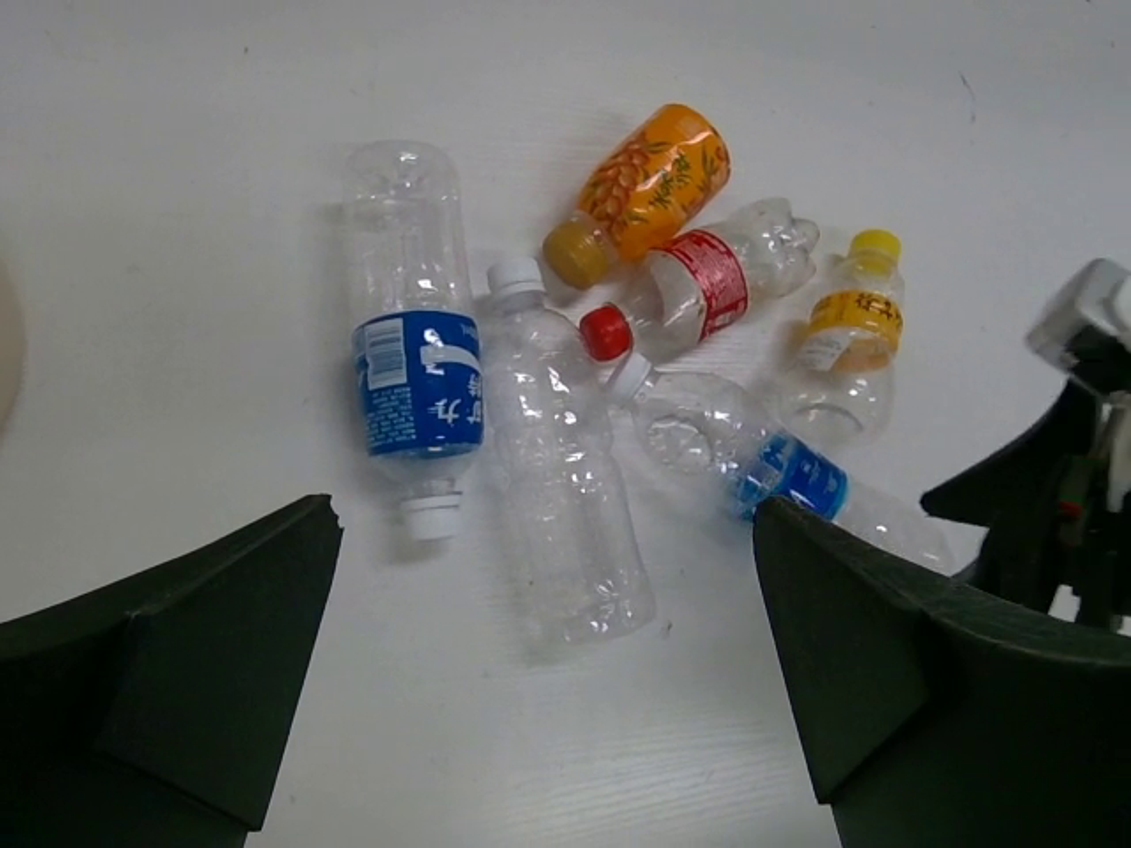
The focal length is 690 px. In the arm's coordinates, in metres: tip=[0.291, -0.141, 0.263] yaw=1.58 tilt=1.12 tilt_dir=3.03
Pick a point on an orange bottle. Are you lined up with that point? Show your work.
Orange bottle: pixel (668, 166)
Spot straight below the gripper: (450, 557)
Offset right in the picture: about 0.110 m
Offset up in the picture: about 0.218 m
Picture right, in the arm's axes = (cos(yaw), sin(yaw)) = (cos(1.58), sin(1.58)) = (-0.009, 1.000)
Picture up, in the arm's axes = (-sin(yaw), cos(yaw)) = (-1.000, -0.009)
Move = offset right * picture right + offset up * picture up = 0.110 * (-0.009, 1.000) + 0.218 * (-1.000, -0.009) = (-0.219, 0.108) m
Goal = tip + move = (0.291, -0.141) + (-0.219, 0.108) = (0.072, -0.033) m
Length of the move = sqrt((-0.219)^2 + 0.108^2) = 0.244 m
Lined up (within 0.02 m)? 0.244 >= 0.02, so no
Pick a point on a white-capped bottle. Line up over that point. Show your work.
White-capped bottle: pixel (410, 290)
Spot straight below the gripper: (450, 557)
Offset right in the picture: about -0.030 m
Offset up in the picture: about 0.132 m
Picture right, in the arm's axes = (cos(yaw), sin(yaw)) = (cos(1.58), sin(1.58)) = (-0.009, 1.000)
Picture up, in the arm's axes = (-sin(yaw), cos(yaw)) = (-1.000, -0.009)
Move = offset right * picture right + offset up * picture up = -0.030 * (-0.009, 1.000) + 0.132 * (-1.000, -0.009) = (-0.132, -0.031) m
Goal = tip + move = (0.291, -0.141) + (-0.132, -0.031) = (0.159, -0.172) m
Length of the move = sqrt((-0.132)^2 + (-0.031)^2) = 0.136 m
Lined up before moving (within 0.02 m)? 0.136 >= 0.02, so no
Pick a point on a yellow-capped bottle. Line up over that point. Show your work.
Yellow-capped bottle: pixel (838, 380)
Spot straight below the gripper: (450, 557)
Offset right in the picture: about 0.223 m
Offset up in the picture: about 0.104 m
Picture right, in the arm's axes = (cos(yaw), sin(yaw)) = (cos(1.58), sin(1.58)) = (-0.009, 1.000)
Picture up, in the arm's axes = (-sin(yaw), cos(yaw)) = (-1.000, -0.009)
Move = offset right * picture right + offset up * picture up = 0.223 * (-0.009, 1.000) + 0.104 * (-1.000, -0.009) = (-0.106, 0.222) m
Goal = tip + move = (0.291, -0.141) + (-0.106, 0.222) = (0.185, 0.081) m
Length of the move = sqrt((-0.106)^2 + 0.222^2) = 0.246 m
Lined up before moving (within 0.02 m)? 0.246 >= 0.02, so no
